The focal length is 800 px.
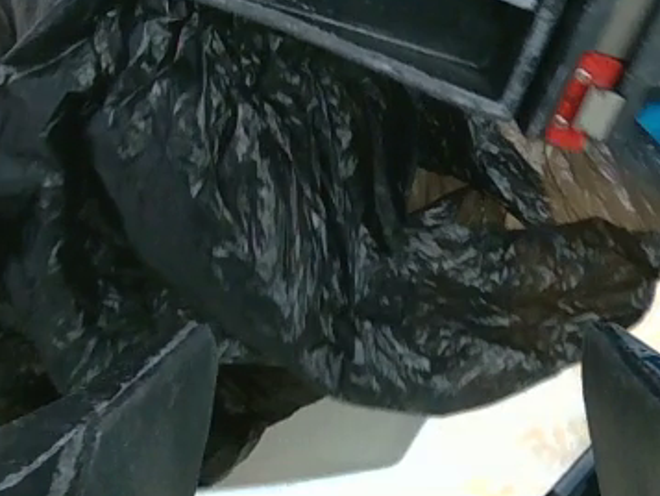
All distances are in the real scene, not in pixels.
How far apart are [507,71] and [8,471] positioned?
0.116 meters

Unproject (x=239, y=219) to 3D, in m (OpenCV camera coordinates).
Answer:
(-0.019, -0.006, 0.172)

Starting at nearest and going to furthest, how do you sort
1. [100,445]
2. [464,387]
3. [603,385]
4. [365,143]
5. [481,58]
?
[100,445] → [603,385] → [481,58] → [365,143] → [464,387]

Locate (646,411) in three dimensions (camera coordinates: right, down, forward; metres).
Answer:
(0.042, 0.021, 0.102)

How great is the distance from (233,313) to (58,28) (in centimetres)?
6.9

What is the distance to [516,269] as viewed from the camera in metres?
0.201

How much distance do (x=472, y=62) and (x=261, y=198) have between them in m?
0.053

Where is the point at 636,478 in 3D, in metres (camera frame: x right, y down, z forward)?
(0.042, 0.032, 0.107)

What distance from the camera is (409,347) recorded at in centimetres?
19.6

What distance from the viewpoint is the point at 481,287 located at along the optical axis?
200mm

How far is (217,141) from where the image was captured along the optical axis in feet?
0.550

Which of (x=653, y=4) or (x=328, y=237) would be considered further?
(x=328, y=237)

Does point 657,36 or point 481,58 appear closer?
point 657,36

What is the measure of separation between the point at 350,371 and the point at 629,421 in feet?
0.294

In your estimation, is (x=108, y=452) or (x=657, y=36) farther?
(x=657, y=36)

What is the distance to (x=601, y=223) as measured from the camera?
0.206m

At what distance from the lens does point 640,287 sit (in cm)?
21.3

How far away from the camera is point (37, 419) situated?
0.097 meters

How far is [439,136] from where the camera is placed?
19.0 cm

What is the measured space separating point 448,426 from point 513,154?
0.428 metres

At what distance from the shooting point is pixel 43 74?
0.159 meters

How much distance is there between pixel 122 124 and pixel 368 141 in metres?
0.055

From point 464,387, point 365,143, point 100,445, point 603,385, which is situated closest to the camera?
point 100,445
